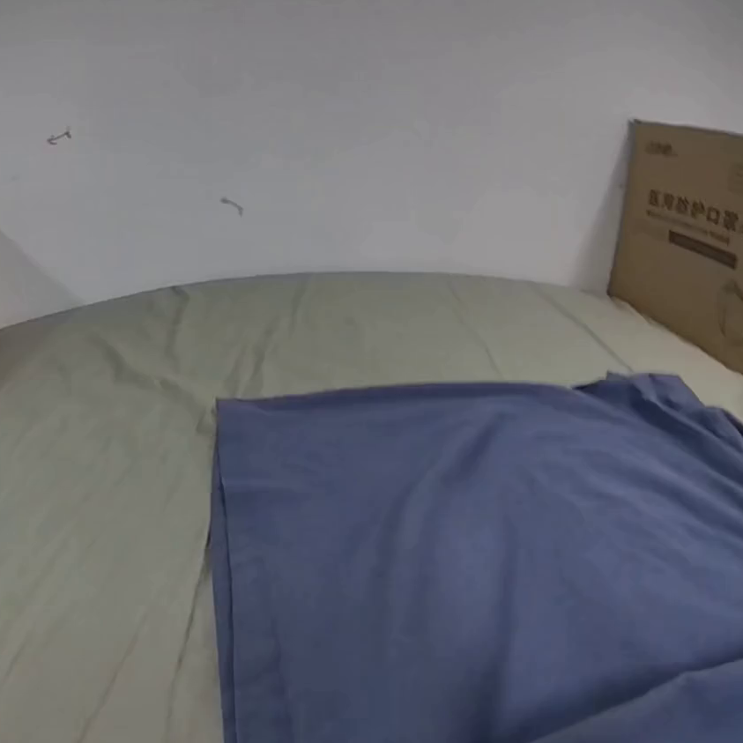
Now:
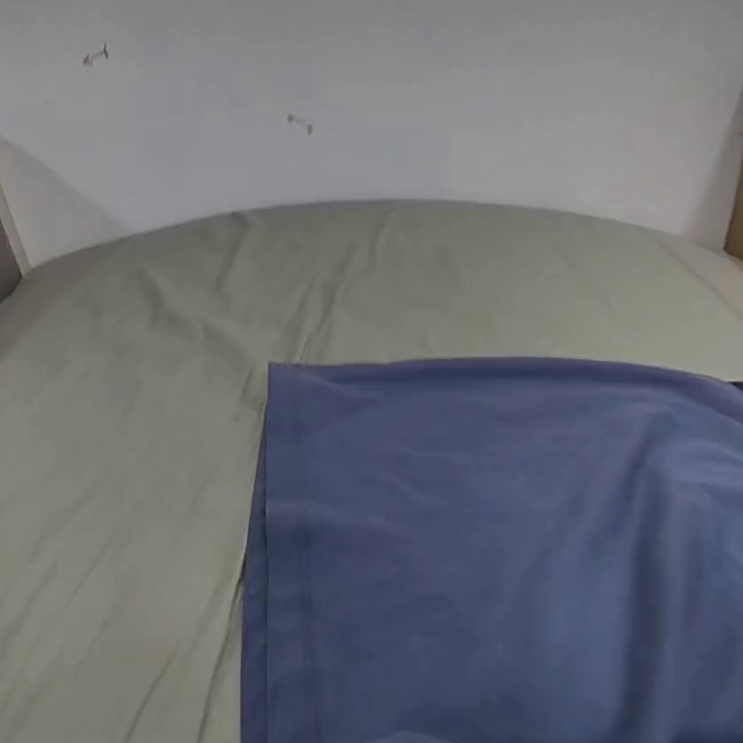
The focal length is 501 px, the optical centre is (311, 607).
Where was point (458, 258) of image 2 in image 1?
[362, 320]
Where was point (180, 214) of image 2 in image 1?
[125, 287]
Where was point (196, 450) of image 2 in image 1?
[166, 464]
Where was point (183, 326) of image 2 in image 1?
[143, 380]
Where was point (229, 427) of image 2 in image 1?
[189, 448]
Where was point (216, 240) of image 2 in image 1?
[160, 311]
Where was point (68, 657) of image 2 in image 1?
[82, 595]
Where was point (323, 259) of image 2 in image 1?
[252, 326]
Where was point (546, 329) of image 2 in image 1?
[429, 369]
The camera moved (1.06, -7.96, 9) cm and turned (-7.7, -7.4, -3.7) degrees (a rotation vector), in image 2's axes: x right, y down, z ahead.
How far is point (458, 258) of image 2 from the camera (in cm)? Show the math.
Match in image 1: (362, 320)
Lens distortion: too large to triangulate
Depth by eye ≈ 47.3 cm
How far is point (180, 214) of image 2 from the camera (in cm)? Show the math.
Match in image 1: (125, 287)
Lens distortion: too large to triangulate
Depth by eye ≈ 73.6 cm
